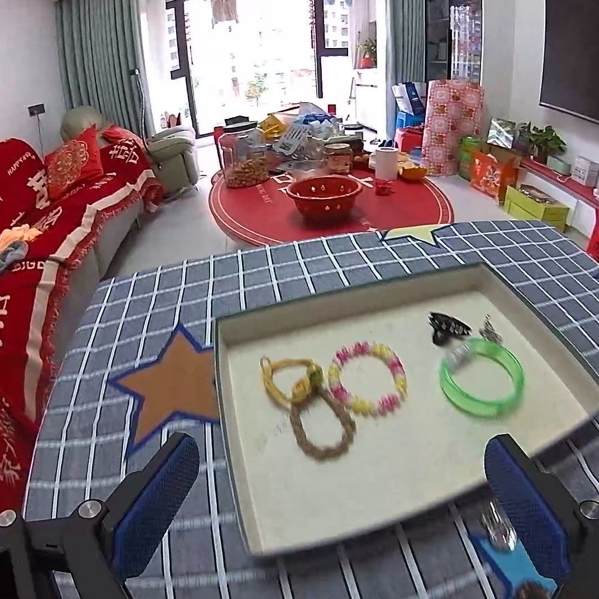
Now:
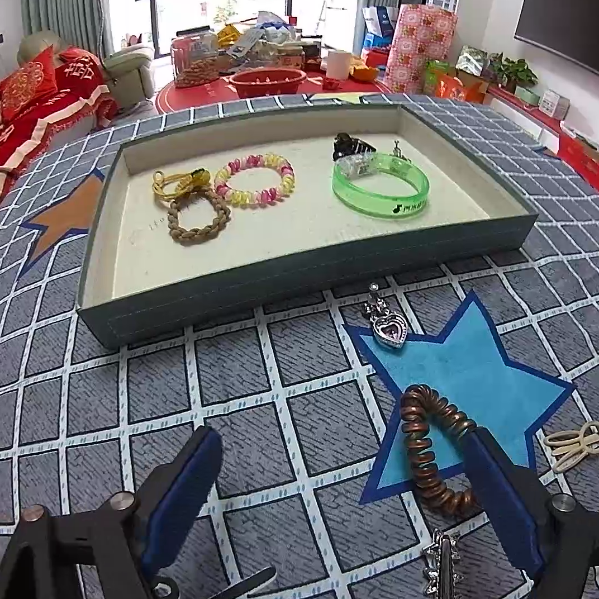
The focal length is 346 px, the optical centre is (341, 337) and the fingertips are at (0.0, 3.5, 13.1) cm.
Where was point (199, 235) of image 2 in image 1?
[331, 452]
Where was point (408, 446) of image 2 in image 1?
out of view
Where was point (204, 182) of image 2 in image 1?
[320, 382]
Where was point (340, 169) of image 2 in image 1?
[446, 366]
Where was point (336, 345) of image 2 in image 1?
[463, 552]
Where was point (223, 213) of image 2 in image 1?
[349, 426]
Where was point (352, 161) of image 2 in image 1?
[455, 354]
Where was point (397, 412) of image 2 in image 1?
[508, 598]
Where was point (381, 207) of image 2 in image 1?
[487, 410]
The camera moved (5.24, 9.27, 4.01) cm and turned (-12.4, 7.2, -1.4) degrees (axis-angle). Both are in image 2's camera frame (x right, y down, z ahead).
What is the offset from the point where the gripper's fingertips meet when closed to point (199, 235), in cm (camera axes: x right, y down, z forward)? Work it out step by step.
Match in image 1: (331, 452)
Lens distortion: too large to triangulate
Estimated depth ≈ 19.9 cm
Right of the camera ≈ -9.0 cm
Down from the camera ≈ -6.4 cm
From the fingertips = (right, down, depth) − fingertips = (-9.0, -6.4, 19.9) − (0.0, 3.5, 13.1) = (-9.0, -9.9, 6.8) cm
Is that point where the fingertips would close? no
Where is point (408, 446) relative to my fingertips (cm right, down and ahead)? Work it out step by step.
Match in image 1: out of view, so can't triangulate
Estimated depth ≈ 13.0 cm
Right of the camera ≈ 2.6 cm
Down from the camera ≈ 4.3 cm
From the fingertips = (right, down, depth) − fingertips = (2.6, 4.3, 13.0) − (0.0, 3.5, 13.1) = (2.6, 0.8, -0.1) cm
Is that point where the fingertips would close? maybe
